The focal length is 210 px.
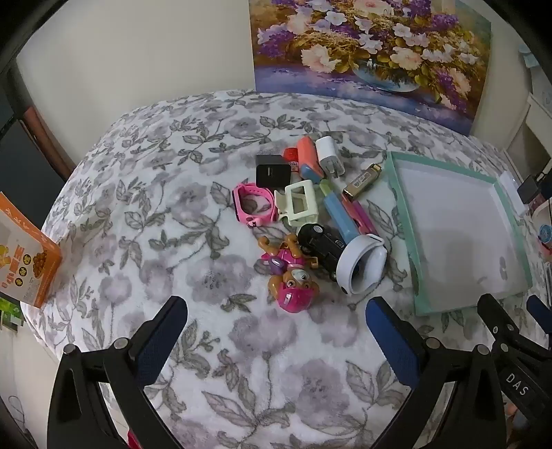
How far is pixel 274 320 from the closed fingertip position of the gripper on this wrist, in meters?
0.087

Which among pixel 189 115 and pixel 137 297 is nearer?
pixel 137 297

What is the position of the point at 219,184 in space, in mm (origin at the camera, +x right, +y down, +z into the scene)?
(-80, -76, 291)

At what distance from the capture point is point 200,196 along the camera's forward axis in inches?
11.15

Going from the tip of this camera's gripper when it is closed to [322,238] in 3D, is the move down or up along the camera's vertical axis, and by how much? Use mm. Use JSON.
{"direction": "up", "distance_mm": 34}

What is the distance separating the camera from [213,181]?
0.295 m

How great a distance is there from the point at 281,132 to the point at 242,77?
0.260 metres

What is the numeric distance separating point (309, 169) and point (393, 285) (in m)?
0.172

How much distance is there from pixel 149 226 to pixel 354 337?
296 millimetres

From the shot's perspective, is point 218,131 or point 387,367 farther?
point 218,131

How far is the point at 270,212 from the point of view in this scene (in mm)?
247

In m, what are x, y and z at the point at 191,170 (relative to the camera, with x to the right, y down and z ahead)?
(-0.132, -0.105, 0.306)

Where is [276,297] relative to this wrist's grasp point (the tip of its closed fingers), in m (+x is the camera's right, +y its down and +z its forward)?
(0.001, 0.021, 0.062)

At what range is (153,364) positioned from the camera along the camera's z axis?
66 millimetres

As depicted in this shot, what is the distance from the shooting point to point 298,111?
37.8 cm

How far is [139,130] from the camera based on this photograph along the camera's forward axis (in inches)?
16.30

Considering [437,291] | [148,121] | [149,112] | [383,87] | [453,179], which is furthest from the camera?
[149,112]

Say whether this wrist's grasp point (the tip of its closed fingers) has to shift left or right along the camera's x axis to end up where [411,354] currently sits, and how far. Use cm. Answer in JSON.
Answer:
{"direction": "right", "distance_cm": 5.2}

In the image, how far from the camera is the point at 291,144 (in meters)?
0.310

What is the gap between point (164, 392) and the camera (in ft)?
0.535

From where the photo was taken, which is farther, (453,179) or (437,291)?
(453,179)

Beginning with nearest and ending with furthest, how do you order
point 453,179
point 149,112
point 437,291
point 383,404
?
point 383,404 → point 437,291 → point 453,179 → point 149,112

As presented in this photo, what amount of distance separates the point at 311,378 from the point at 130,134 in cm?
62.8

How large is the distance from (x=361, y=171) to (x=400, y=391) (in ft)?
0.970

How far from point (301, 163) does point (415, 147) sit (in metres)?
0.255

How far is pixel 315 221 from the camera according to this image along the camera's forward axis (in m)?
0.234

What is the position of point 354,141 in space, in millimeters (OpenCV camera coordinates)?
(135, -163, 316)
